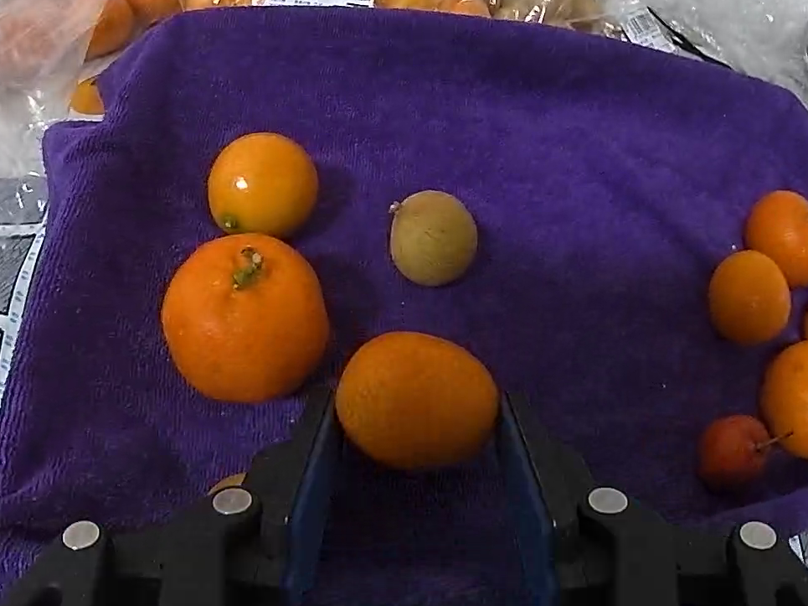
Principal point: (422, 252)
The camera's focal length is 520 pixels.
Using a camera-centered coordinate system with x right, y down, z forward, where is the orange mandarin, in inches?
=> 0.0, 1.0, 4.0
